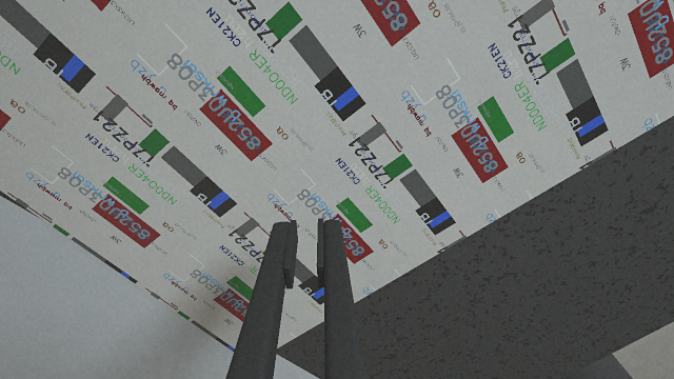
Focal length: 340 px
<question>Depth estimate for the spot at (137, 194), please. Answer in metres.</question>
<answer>About 0.159 metres.</answer>
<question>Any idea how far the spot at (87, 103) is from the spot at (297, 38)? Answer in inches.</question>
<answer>Roughly 3.5 inches in a straight line.</answer>
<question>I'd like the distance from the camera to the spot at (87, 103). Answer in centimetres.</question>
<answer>13.9 centimetres, roughly.</answer>
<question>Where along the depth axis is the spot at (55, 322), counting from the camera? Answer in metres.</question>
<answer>About 0.196 metres from the camera.</answer>
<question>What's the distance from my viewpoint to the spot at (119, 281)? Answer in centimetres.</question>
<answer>Close to 18.3 centimetres.</answer>
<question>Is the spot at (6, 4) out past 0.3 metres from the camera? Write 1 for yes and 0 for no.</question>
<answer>0</answer>
